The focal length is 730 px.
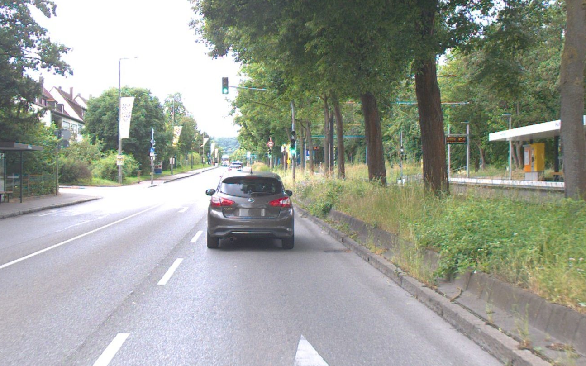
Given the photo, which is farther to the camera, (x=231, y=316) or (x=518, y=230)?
(x=518, y=230)

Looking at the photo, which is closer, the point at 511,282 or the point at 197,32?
the point at 511,282

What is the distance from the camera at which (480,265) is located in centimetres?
885

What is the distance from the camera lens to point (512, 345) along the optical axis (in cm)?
615

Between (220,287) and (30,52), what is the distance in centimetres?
2246

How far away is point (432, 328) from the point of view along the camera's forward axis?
24.2ft

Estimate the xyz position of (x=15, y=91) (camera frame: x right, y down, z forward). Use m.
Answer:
(-12.13, -3.81, 31.42)

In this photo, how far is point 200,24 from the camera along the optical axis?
18269 mm

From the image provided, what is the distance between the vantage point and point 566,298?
647cm

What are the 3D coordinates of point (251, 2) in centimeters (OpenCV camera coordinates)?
(-99, -411, 1733)

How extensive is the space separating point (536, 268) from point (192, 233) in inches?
461

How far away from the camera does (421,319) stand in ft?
25.7

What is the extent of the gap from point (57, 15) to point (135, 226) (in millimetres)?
12646

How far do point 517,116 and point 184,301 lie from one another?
46774mm

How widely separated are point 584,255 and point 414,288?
9.02ft

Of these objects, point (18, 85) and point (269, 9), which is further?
point (18, 85)

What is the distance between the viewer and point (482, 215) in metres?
10.1

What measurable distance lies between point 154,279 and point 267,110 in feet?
156

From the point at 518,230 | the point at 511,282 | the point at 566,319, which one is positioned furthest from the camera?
the point at 518,230

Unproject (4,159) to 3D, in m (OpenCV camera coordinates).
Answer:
(-13.15, -1.05, 32.84)

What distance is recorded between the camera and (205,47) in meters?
18.2

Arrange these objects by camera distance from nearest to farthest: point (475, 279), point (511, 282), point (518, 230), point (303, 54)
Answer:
point (511, 282)
point (475, 279)
point (518, 230)
point (303, 54)

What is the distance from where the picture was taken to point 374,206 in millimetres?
15028
